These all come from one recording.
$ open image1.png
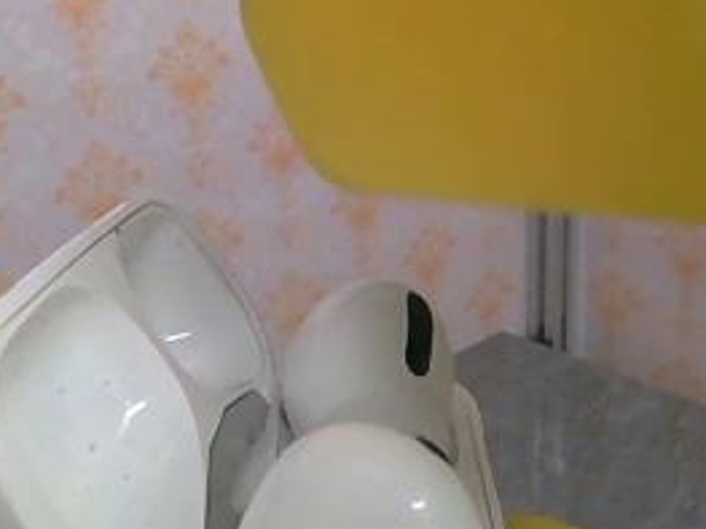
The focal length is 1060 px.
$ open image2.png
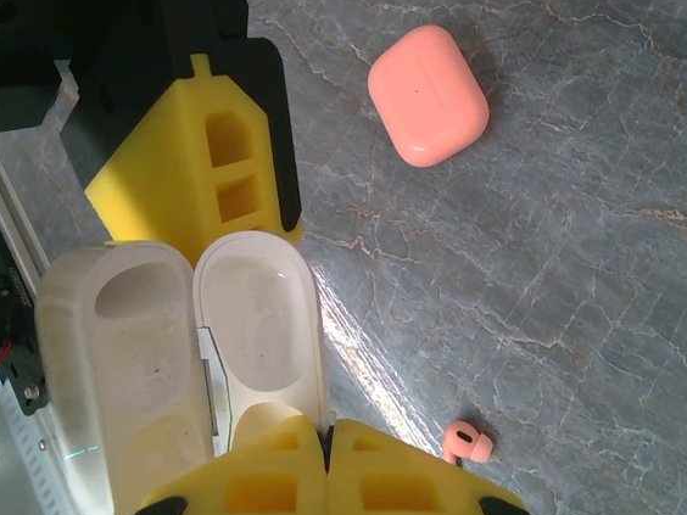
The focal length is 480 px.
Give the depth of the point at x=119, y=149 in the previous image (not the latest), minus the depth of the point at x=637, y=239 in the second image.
454 mm.
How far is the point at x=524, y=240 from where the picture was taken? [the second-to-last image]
940 mm.
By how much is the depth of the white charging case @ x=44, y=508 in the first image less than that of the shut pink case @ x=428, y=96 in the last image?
159 mm.
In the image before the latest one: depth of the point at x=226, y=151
700 mm.
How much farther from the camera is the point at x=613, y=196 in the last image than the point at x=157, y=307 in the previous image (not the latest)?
109 mm.
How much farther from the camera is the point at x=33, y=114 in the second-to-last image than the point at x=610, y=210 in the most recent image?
405 mm.
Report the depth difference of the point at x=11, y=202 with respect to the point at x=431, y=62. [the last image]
235 mm.
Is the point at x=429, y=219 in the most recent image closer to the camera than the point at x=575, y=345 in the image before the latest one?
Yes.
